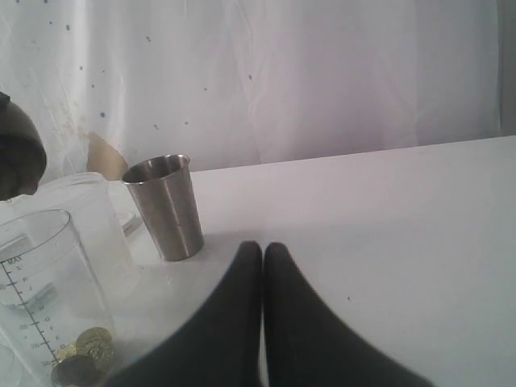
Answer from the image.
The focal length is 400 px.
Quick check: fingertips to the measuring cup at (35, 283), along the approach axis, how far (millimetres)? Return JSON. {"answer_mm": 155}
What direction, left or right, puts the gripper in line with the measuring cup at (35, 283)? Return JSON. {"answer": "left"}
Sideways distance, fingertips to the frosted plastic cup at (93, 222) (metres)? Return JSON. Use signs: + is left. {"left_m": 0.173}
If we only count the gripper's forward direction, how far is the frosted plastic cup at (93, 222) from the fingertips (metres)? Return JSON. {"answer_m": 0.283}
